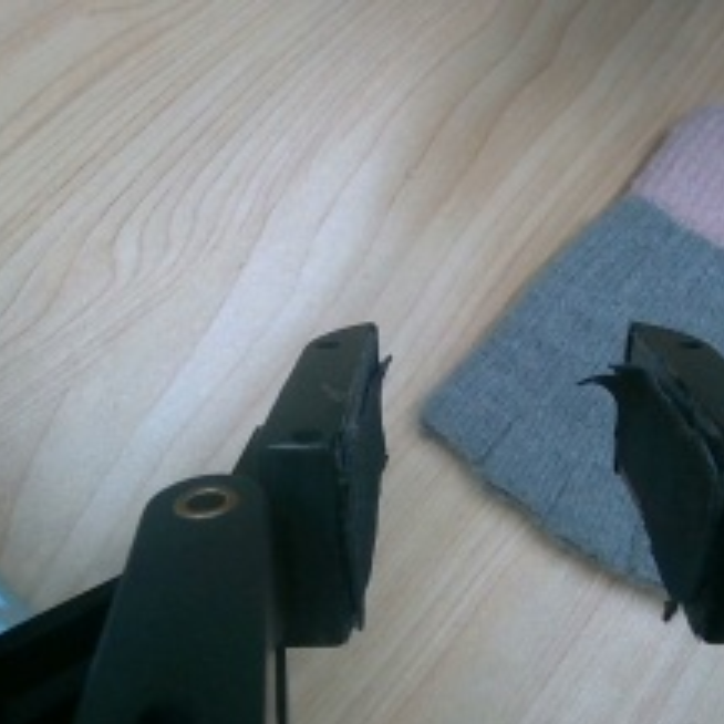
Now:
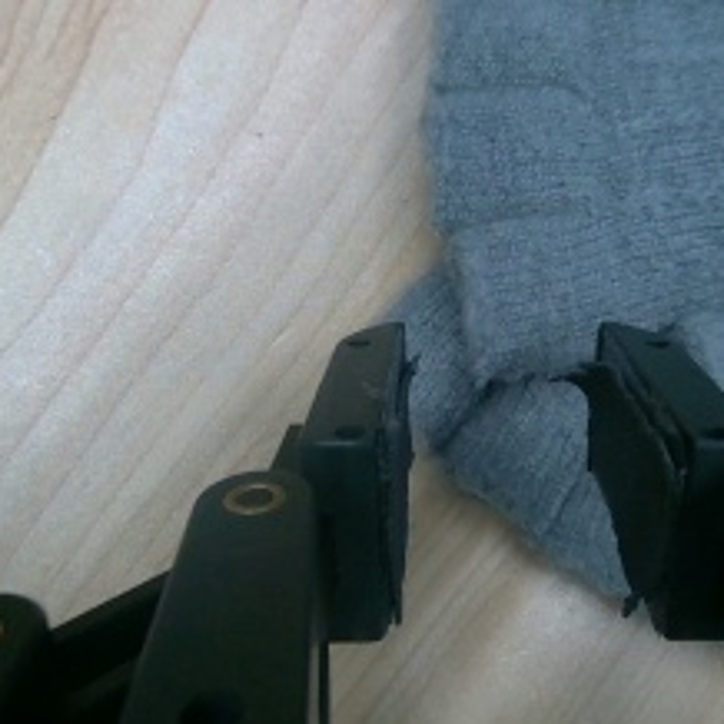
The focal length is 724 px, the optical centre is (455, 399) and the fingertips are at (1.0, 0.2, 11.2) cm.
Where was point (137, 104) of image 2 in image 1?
[291, 257]
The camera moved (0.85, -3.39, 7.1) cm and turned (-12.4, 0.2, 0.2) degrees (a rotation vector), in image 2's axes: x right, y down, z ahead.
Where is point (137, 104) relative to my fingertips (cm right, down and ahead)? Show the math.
Same point in image 1: (291, 257)
Lens distortion: small
Corrected for the turn = (291, 257) rotated by (12.4, -0.2, -0.2) degrees = (276, 85)
Disparity in x = 276 - 137 = 139 px
Pixels from centre = 276 - 455 = -179 px
Depth = (focal length * move right - pixels from centre * move ahead) / disparity = (724 * 0.85 - (-179) * 7.1) / 139 = (615.4 - (-1270.9)) / 139 = 1886.3 / 139 = 13.6 cm
Right of the camera = (x - centre x) * depth / focal length = (137 - 455) * 13.6 / 724 = -6.0 cm
Down from the camera = (y - centre y) * depth / focal length = (104 - 399) * 13.6 / 724 = -5.5 cm
Offset = (right, down, depth) - fingertips = (-6.0, -5.5, 13.6) - (1.0, 0.2, 11.2) = (-7.0, -5.7, 2.4) cm
If I closed now, would that point be between the fingertips? no
